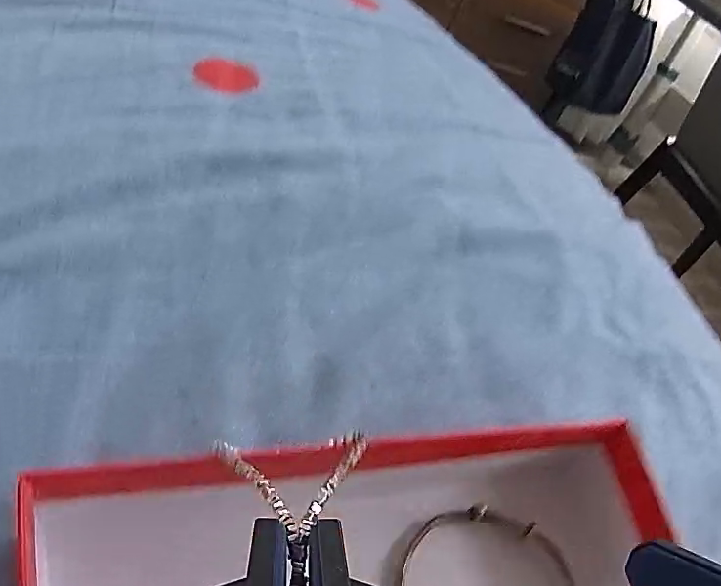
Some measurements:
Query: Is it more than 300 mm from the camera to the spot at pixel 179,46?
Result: Yes.
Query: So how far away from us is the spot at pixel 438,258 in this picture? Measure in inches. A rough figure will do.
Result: 12 in.
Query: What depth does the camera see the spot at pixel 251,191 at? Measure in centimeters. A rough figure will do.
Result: 28 cm.
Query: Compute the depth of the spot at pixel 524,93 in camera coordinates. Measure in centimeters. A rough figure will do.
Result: 176 cm.
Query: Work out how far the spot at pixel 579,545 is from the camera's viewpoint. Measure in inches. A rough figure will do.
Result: 8 in.
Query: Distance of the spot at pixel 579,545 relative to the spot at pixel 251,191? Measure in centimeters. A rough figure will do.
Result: 21 cm.
